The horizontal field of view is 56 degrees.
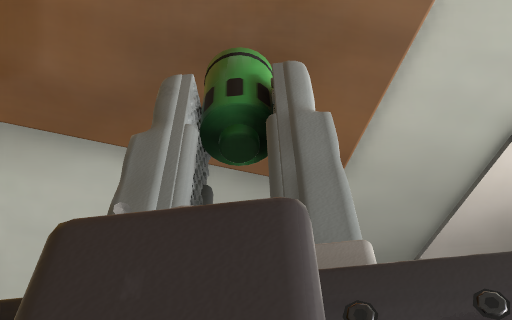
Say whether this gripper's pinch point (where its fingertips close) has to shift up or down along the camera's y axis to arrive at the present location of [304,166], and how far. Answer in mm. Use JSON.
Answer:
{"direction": "down", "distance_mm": 19}

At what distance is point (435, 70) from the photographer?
206mm

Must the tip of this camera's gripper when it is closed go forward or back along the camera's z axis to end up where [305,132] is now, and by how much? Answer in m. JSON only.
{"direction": "back", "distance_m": 0.041}

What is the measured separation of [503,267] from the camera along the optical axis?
0.231 ft

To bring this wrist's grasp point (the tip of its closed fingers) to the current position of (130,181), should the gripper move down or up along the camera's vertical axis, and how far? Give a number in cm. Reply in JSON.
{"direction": "down", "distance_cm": 2.3}

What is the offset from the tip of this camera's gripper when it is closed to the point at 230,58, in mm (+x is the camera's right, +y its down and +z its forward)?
(-3, -16, 2)

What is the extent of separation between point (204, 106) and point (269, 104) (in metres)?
0.02

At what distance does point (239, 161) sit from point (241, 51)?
41mm

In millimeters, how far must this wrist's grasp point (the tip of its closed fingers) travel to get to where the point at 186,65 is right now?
45

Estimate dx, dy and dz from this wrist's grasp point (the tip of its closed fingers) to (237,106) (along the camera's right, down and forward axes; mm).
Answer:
(0, 2, -18)

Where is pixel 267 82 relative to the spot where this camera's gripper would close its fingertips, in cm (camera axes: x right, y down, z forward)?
(0.9, -0.7, -0.2)

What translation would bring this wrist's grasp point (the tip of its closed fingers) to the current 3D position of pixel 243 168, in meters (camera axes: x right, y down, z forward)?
(0.000, 0.022, 0.069)

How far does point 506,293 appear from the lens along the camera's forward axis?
0.07m

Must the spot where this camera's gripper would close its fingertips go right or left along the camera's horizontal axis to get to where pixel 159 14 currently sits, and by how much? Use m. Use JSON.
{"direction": "left", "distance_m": 0.030}

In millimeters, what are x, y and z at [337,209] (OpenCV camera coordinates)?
(16, 10, 96)

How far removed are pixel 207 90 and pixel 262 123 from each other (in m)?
0.02

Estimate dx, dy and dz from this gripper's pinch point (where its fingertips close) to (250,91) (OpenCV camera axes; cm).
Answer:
(0.4, -0.3, -1.3)

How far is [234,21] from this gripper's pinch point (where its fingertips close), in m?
0.04

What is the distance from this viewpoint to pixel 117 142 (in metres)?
0.21

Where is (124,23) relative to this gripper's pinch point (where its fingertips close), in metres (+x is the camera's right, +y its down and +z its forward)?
(-0.043, -0.033, 0.023)
